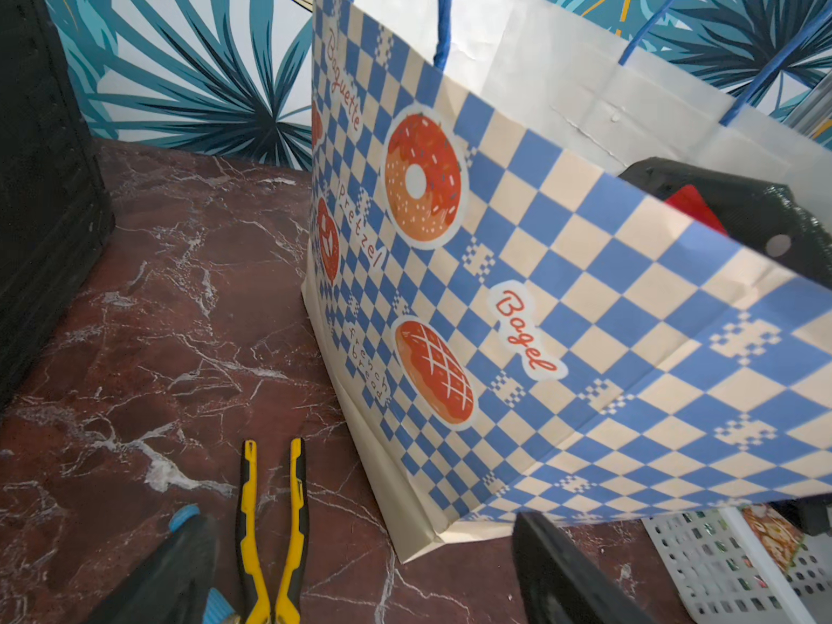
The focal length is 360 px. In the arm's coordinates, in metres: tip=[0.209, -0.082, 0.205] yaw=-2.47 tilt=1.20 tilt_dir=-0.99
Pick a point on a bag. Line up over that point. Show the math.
Bag: pixel (577, 362)
Where the gripper would land: (291, 606)
Gap right in the image ~ 0.067 m
Gap up in the image ~ 0.046 m
Image right, in the arm's axes = (cos(yaw), sin(yaw)) = (cos(-2.47), sin(-2.47)) = (-0.783, -0.622)
Image up, in the arm's axes = (-sin(yaw), cos(yaw)) = (0.622, -0.783)
Move = gap right * image right + gap up * image up = 0.067 * (-0.783, -0.622) + 0.046 * (0.622, -0.783) = (-0.024, -0.078) m
Target = tip + move = (0.209, -0.082) + (-0.024, -0.078) = (0.185, -0.160) m
Distance to move = sqrt((-0.024)**2 + (-0.078)**2) = 0.082 m
Lined up before the move (within 0.02 m)? 0.082 >= 0.02, so no
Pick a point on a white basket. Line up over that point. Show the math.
White basket: pixel (757, 608)
Where the gripper would land: (291, 606)
Gap right in the image ~ 0.307 m
Gap up in the image ~ 0.001 m
Image right, in the arm's axes = (cos(yaw), sin(yaw)) = (cos(-2.47), sin(-2.47)) = (-0.783, -0.622)
Image up, in the arm's axes = (-sin(yaw), cos(yaw)) = (0.622, -0.783)
Move = gap right * image right + gap up * image up = 0.307 * (-0.783, -0.622) + 0.001 * (0.622, -0.783) = (-0.240, -0.192) m
Target = tip + move = (0.209, -0.082) + (-0.240, -0.192) = (-0.031, -0.274) m
Distance to move = sqrt((-0.240)**2 + (-0.192)**2) = 0.307 m
Lined up before the move (within 0.02 m)? 0.307 >= 0.02, so no
